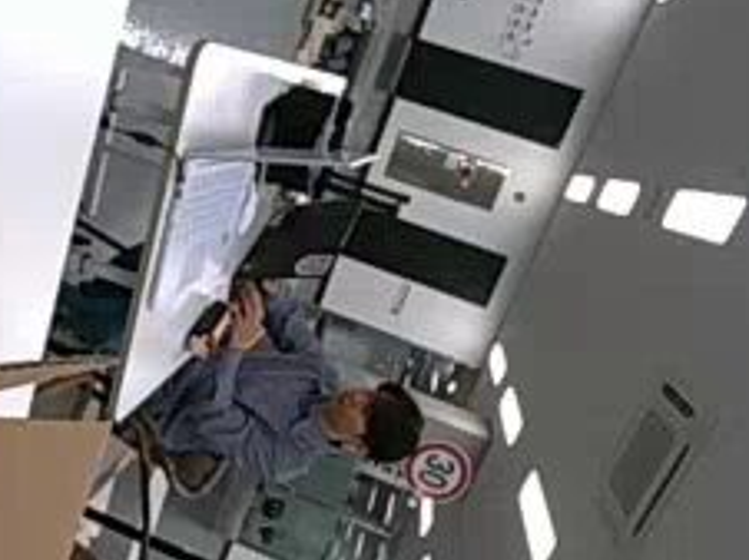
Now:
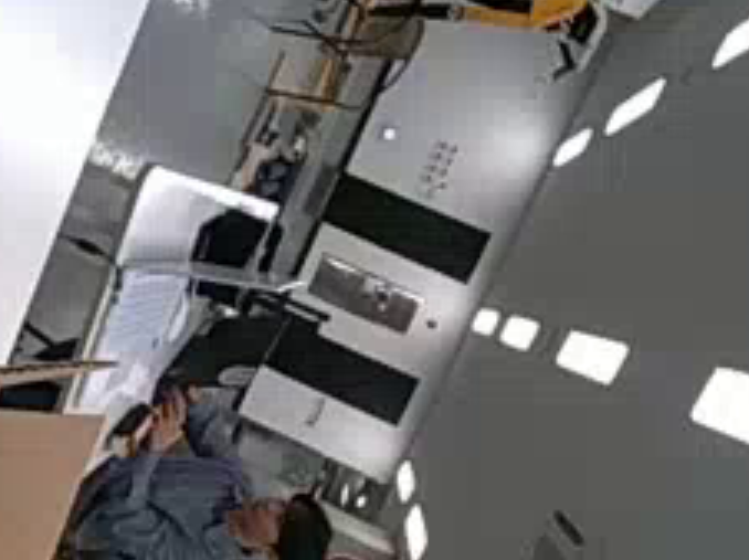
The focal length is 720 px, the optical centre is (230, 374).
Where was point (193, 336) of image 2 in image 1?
[266, 228]
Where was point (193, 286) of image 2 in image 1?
[262, 173]
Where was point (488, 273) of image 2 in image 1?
[582, 135]
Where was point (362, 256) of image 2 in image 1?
[442, 131]
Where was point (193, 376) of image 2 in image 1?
[269, 269]
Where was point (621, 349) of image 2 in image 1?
[738, 204]
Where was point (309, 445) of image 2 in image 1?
[395, 334]
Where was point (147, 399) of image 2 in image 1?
[223, 296]
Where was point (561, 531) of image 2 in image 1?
[669, 403]
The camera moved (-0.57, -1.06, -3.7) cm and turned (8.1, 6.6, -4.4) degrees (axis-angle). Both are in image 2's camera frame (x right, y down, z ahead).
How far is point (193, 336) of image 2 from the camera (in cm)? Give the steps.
Match in image 1: (266, 228)
Lens distortion: small
Without the rotation = (266, 228) rotated by (-8.1, -6.6, 4.4) degrees = (190, 332)
Shift in y = 332 − 336 = -4 px, too small to triangulate
Depth by eye ≈ 172.9 cm
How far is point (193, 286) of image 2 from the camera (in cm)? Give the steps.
Match in image 1: (262, 173)
Lens distortion: small
Without the rotation = (262, 173) rotated by (-8.1, -6.6, 4.4) degrees = (190, 279)
Shift in y = 279 − 286 = -7 px, too small to triangulate
Depth by eye ≈ 152.0 cm
